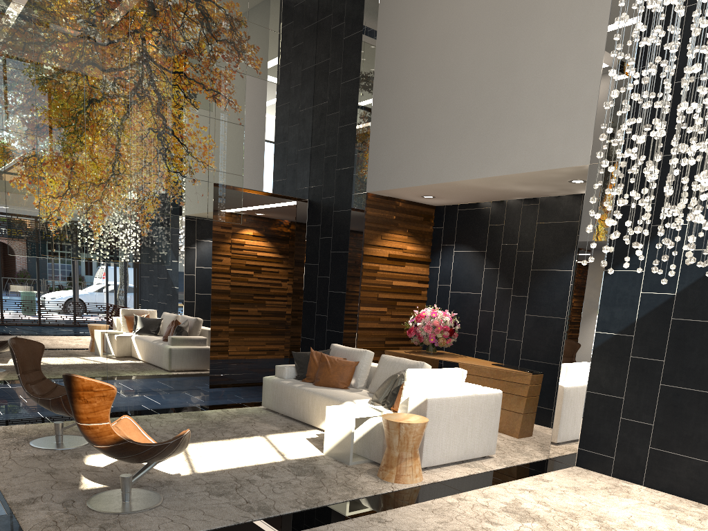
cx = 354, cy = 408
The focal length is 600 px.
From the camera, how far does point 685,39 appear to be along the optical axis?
4.75 m

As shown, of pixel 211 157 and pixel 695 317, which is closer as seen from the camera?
pixel 695 317

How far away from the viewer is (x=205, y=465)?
4986 millimetres

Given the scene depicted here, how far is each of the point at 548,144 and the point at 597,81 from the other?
638mm

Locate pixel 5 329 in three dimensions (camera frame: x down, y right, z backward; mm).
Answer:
(-905, -3983, -6807)

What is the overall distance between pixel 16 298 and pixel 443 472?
523 cm

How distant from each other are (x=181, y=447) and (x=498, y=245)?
544cm

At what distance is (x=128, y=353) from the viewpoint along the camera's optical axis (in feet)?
25.3

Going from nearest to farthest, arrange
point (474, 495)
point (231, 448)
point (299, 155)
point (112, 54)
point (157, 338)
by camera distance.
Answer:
point (474, 495)
point (231, 448)
point (112, 54)
point (157, 338)
point (299, 155)

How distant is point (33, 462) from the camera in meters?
4.75

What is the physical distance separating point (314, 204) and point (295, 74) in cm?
176

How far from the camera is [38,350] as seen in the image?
535cm

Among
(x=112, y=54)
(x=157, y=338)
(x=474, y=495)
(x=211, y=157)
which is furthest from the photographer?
(x=157, y=338)

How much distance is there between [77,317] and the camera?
725cm

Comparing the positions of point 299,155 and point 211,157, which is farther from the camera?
point 299,155

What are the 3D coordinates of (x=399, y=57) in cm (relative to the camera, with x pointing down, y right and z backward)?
(-426, 56, -723)

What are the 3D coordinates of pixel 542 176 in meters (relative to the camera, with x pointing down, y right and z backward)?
(-2.38, 1.93, -6.12)

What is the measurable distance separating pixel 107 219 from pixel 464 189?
4098 millimetres

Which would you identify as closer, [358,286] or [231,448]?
[231,448]

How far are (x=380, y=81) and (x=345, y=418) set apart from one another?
4.80 meters

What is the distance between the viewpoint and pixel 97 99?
6.11m

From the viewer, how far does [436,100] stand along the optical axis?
6826 mm

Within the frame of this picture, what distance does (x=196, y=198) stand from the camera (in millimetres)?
6943
